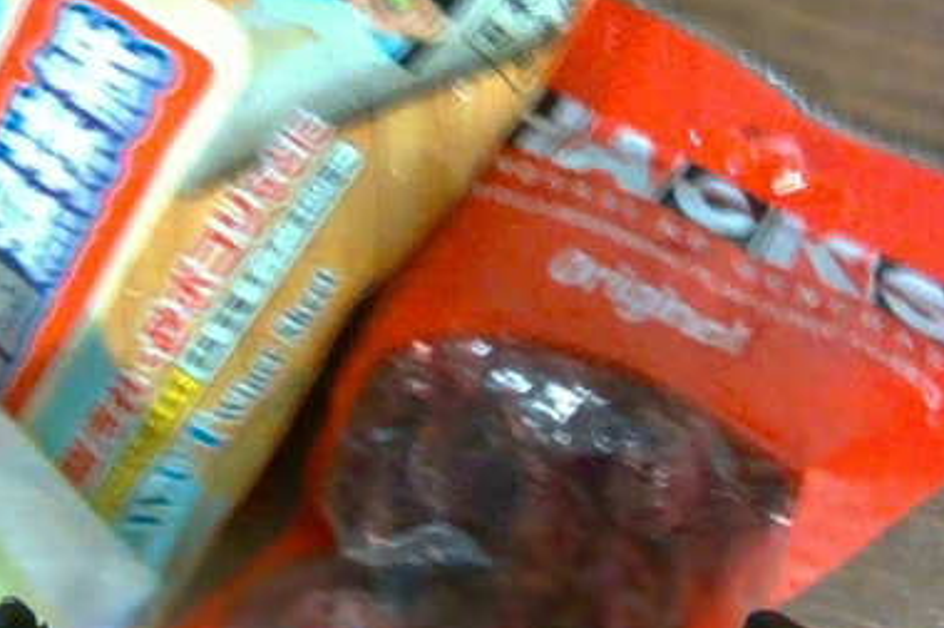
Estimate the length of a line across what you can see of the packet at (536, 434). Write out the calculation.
Actual size ≈ 7.1 cm
Opposite edges: (371, 315), (768, 602)
Size in the image = √((768 − 371)² + (602 − 315)²) = 490 px
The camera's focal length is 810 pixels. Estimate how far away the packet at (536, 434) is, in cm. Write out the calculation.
Depth = focal length × actual size / size in the image = 810 × 7.1 / 490 = 11.7 cm
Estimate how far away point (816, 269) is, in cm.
12.5
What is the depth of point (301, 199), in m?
0.128
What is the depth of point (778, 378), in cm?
11.3
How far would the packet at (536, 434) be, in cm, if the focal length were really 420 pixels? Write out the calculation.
Depth = focal length × actual size / size in the image = 420 × 7.1 / 490 = 6.1 cm
